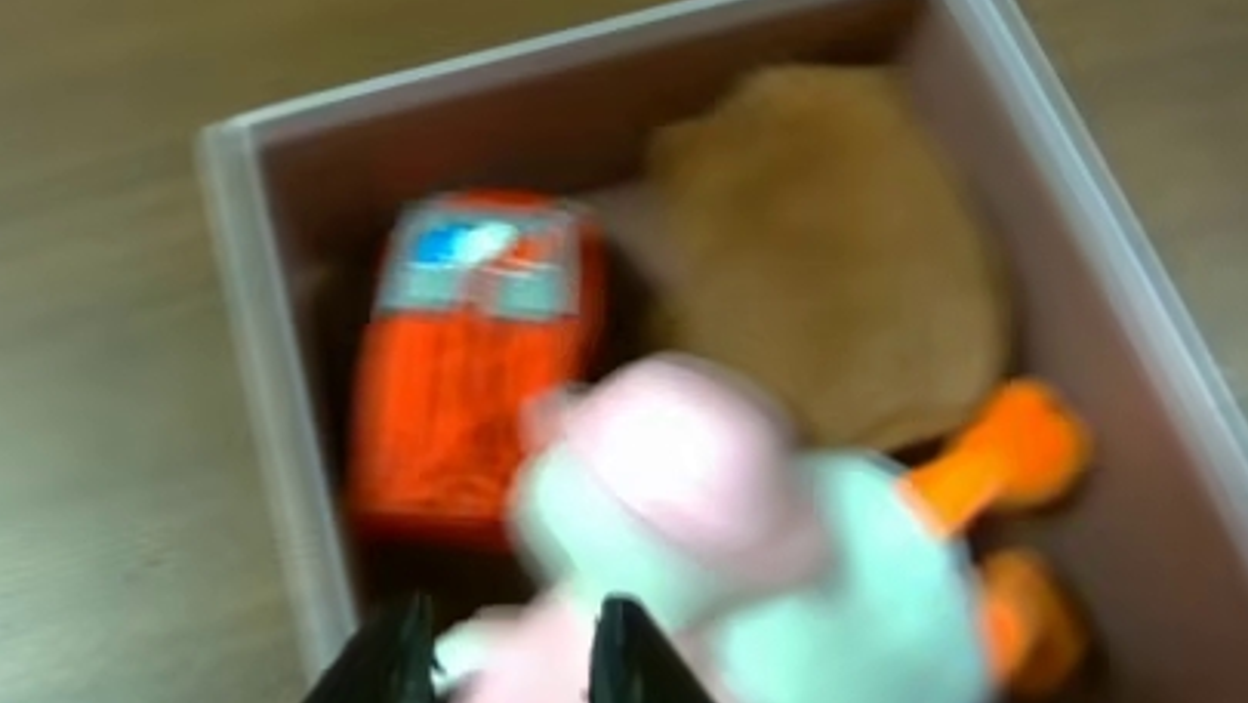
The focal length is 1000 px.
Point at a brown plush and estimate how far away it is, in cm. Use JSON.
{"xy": [836, 288], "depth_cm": 22.7}
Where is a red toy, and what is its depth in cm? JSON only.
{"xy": [488, 306], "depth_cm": 23.2}
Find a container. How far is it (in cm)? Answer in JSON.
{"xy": [1234, 689], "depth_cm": 21.5}
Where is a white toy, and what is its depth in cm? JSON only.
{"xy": [787, 553], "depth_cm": 20.4}
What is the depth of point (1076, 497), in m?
0.249
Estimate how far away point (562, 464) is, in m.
0.205
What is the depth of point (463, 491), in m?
0.214
